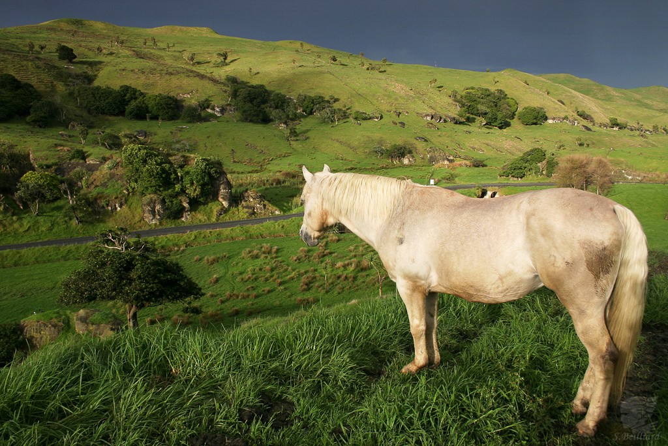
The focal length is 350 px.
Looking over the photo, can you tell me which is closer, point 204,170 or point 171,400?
point 171,400

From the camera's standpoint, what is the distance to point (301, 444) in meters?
2.75

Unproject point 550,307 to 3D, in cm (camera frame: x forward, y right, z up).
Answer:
(530, 330, -128)

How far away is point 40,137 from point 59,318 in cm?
5836

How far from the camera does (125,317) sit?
82.8 feet

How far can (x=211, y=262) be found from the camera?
116ft

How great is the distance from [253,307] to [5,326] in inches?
561

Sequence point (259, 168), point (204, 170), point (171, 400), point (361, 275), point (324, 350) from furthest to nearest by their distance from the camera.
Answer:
1. point (259, 168)
2. point (204, 170)
3. point (361, 275)
4. point (324, 350)
5. point (171, 400)

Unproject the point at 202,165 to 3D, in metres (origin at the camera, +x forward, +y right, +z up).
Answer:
(48.16, -18.18, 7.94)

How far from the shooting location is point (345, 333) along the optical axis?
4266mm

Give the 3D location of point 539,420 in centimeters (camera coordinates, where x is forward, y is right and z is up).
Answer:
(318, 188, -180)

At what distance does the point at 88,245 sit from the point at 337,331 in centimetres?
4200

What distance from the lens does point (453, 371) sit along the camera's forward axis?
372 cm

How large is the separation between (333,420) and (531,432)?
1.72m

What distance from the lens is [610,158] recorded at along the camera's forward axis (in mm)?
73875

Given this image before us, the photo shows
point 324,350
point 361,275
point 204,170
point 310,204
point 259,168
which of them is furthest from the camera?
point 259,168

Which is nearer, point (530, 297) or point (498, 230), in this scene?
point (498, 230)

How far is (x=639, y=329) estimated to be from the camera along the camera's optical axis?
320 cm

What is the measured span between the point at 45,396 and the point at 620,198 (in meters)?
58.4

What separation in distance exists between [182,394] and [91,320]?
2137 cm

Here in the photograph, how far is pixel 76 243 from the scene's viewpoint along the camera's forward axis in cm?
3781

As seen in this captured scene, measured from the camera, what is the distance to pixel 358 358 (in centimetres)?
390

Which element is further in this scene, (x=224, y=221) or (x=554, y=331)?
(x=224, y=221)
